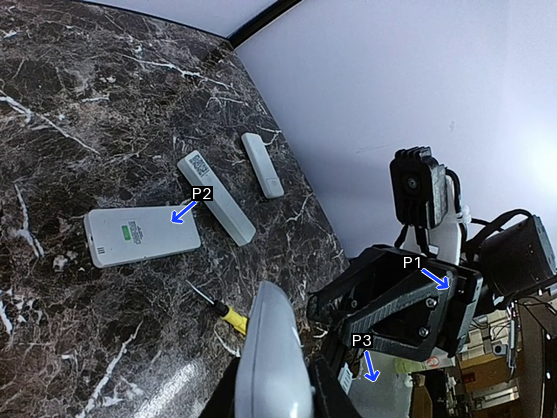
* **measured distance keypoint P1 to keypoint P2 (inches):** 11.0
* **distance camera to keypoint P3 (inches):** 24.2
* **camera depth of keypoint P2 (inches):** 12.9
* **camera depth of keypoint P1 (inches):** 6.4
